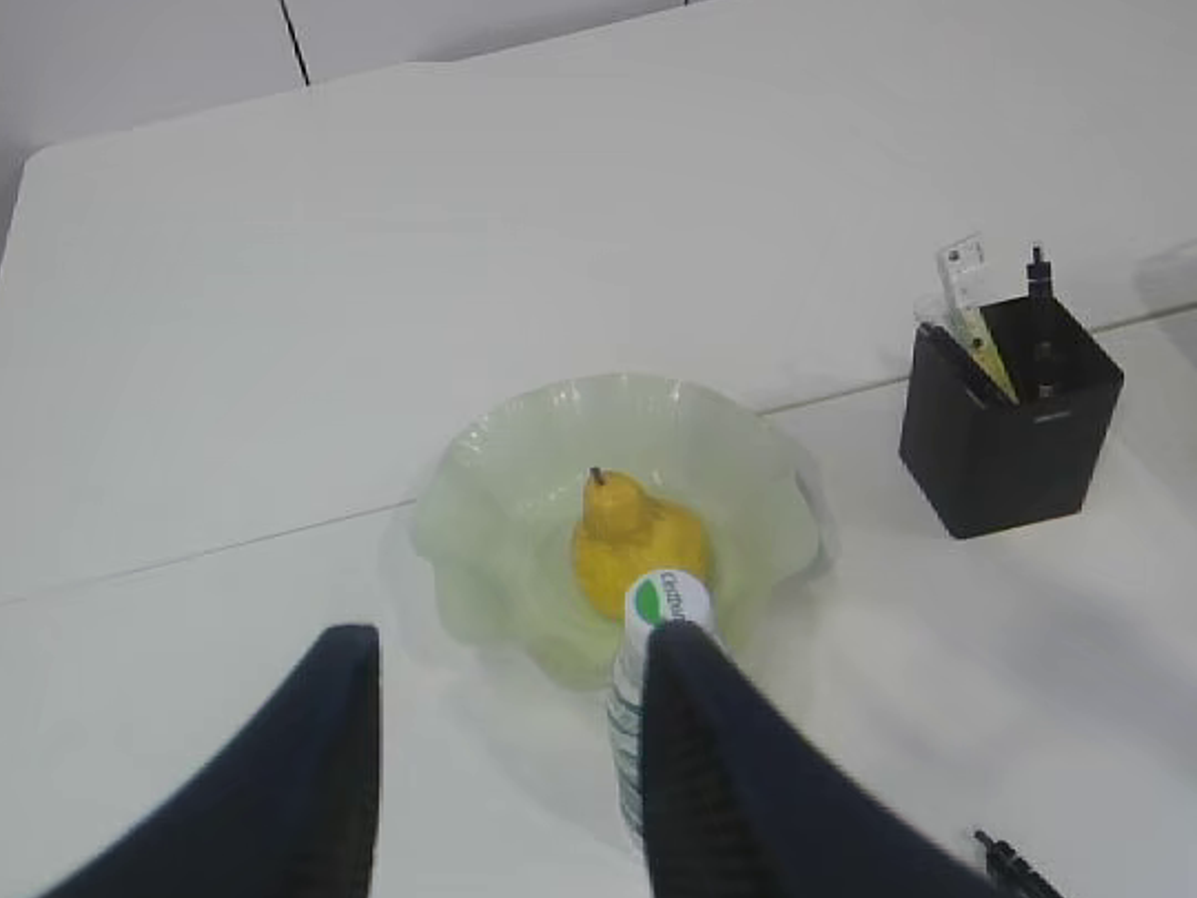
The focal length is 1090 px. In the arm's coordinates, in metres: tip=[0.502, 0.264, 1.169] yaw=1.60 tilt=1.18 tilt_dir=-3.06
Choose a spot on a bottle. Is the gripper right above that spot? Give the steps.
Bottle: at (668, 595)
Spot straight below the gripper: below the picture
Gap right in the picture ≈ 0.035 m
Gap up in the picture ≈ 0.176 m
Picture right, in the arm's axes = (cos(yaw), sin(yaw)) = (cos(1.60), sin(1.60)) = (-0.029, 1.000)
Picture up, in the arm's axes = (-sin(yaw), cos(yaw)) = (-1.000, -0.029)
Move = gap right · picture right + gap up · picture up = 0.035 · (-0.029, 1.000) + 0.176 · (-1.000, -0.029) = (-0.177, 0.030) m
Target = tip + move = (0.502, 0.264) + (-0.177, 0.030) = (0.325, 0.294) m
Length of the move = √((-0.177)² + 0.030²) = 0.180 m
Lined up (within 0.02 m)? 0.180 ≥ 0.02, so no
